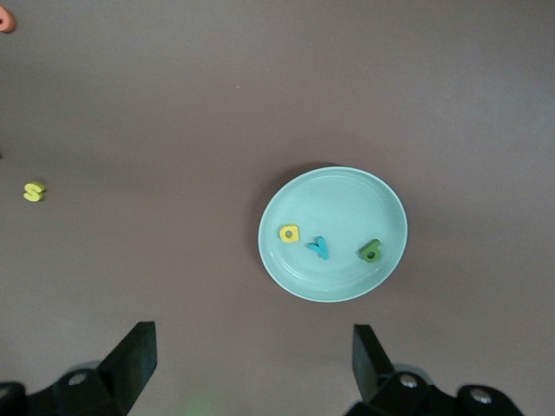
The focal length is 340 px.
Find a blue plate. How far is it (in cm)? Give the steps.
Pixel: (343, 205)
Opposite edges: (281, 286), (384, 183)
Size in pixels = √((384 - 281)² + (286 - 183)²) = 146 px
True size ≈ 19.8 cm
Depth = focal length × true size / size in pixels = 340 × 19.8 / 146 = 46.1 cm
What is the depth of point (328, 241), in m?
0.47
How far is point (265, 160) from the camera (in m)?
0.43
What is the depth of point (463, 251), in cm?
48.5
